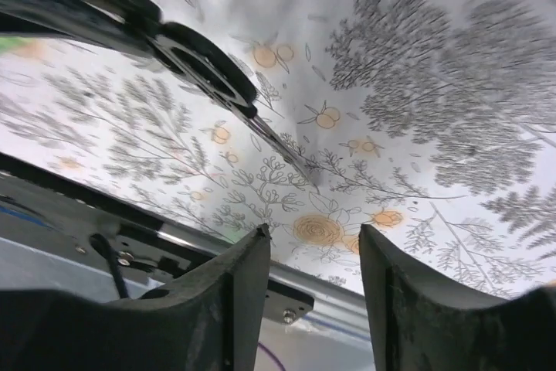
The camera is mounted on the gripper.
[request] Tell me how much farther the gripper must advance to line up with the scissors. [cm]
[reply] Estimated 3.2 cm.
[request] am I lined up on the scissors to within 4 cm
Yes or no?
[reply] no
